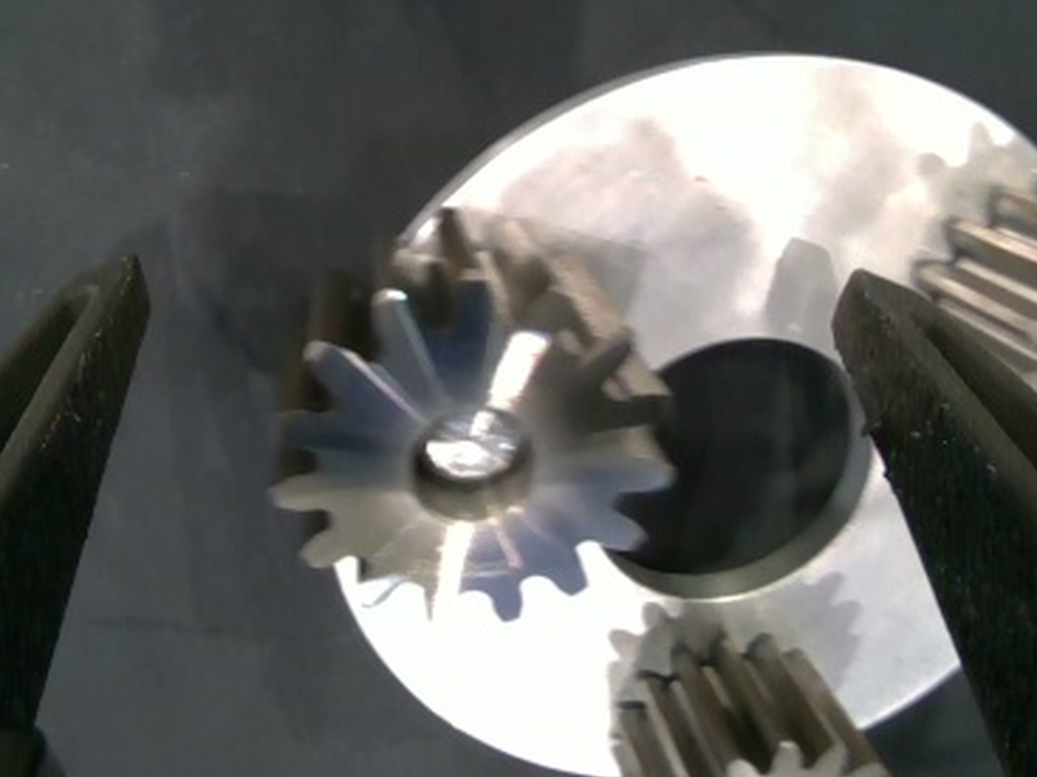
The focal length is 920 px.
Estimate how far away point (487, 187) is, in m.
0.134
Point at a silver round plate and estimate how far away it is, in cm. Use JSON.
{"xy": [738, 176], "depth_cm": 13.7}
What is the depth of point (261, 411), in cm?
15.4
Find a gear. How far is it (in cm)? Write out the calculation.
Location: (738, 744)
Opposite edges: (613, 712), (845, 716)
Span in pixels = √((845 − 613)² + (716 − 712)²) = 232 px
True span ≈ 4.0 cm
Distance = focal length × true span / span in pixels = 920 × 4.0 / 232 = 15.9 cm
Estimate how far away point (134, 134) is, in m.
0.136
